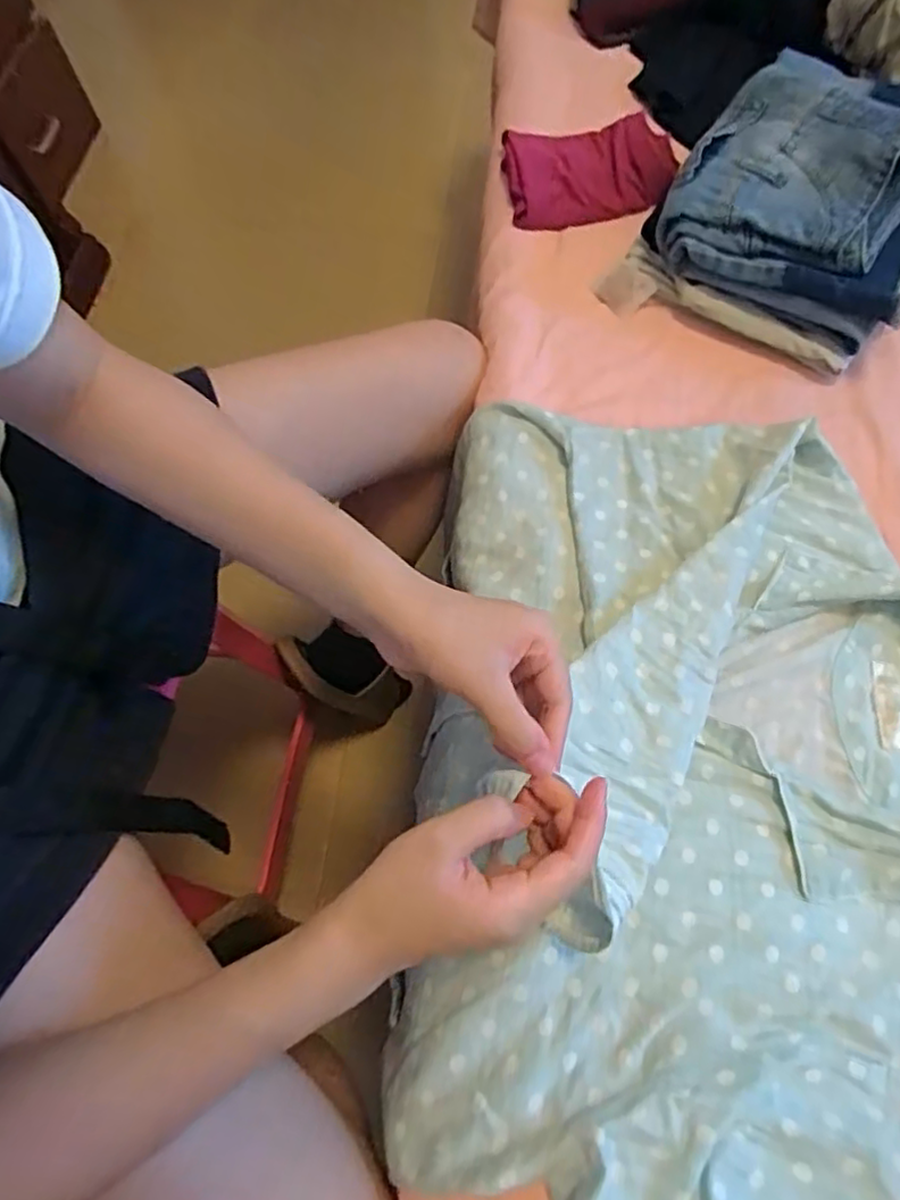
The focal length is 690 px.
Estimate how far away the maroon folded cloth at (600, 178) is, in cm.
66.5
